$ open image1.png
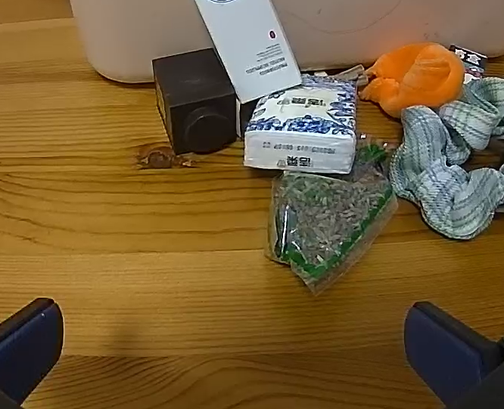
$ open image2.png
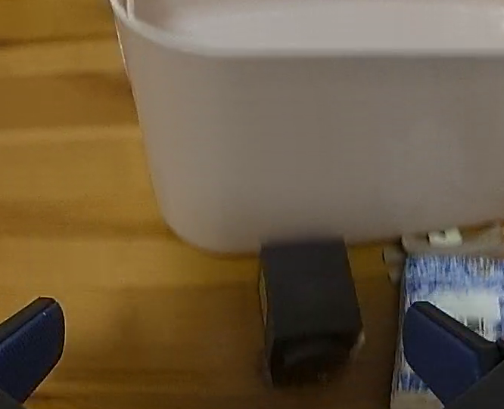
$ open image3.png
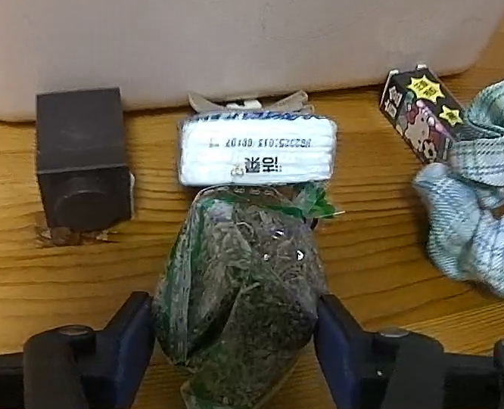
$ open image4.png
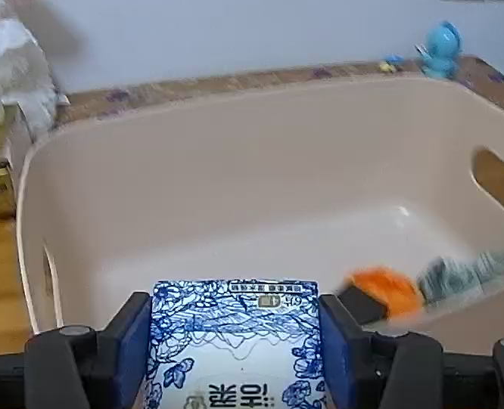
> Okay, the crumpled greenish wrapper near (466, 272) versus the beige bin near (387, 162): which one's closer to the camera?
the crumpled greenish wrapper
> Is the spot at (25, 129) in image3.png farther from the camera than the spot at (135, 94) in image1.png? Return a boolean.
false
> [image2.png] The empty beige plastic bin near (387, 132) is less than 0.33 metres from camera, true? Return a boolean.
true
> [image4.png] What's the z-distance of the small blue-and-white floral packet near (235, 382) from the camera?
about 0.125 metres
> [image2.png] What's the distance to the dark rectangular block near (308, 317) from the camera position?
about 0.192 metres
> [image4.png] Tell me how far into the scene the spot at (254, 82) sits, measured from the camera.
about 0.666 metres
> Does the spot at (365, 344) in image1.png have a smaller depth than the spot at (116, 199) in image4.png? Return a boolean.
true
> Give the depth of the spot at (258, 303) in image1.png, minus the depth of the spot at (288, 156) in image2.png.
0.043 metres
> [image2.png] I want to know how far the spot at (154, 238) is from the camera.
about 0.249 metres
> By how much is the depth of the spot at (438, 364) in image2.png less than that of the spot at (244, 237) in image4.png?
0.293 metres
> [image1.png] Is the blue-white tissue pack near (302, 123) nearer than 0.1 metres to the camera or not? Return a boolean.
false
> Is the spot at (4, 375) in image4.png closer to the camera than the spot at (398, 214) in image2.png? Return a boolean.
true
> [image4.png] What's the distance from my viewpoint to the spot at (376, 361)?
about 0.108 metres
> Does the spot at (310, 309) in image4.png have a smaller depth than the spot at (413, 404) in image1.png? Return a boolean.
true
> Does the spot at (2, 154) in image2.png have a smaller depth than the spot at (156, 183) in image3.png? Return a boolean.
false
